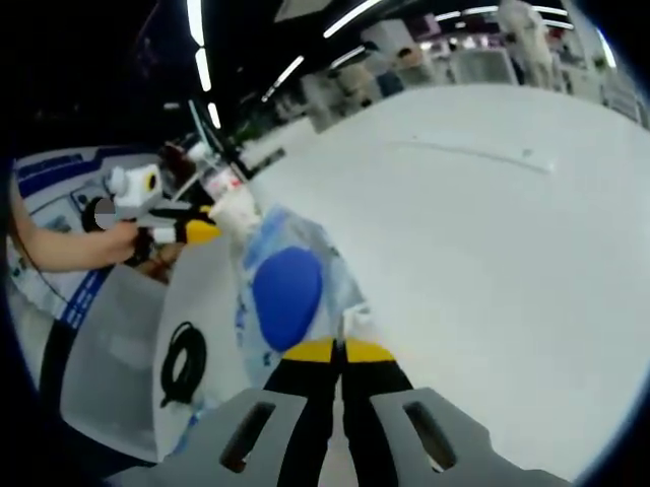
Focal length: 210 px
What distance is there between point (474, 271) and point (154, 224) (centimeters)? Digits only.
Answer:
35.1
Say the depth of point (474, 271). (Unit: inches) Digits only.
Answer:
5.0
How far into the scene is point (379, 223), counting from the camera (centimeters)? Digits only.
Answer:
21.3
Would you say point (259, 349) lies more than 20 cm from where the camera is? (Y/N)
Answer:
N
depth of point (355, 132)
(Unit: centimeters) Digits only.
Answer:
53.4
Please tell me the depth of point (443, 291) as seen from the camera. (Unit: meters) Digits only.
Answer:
0.131
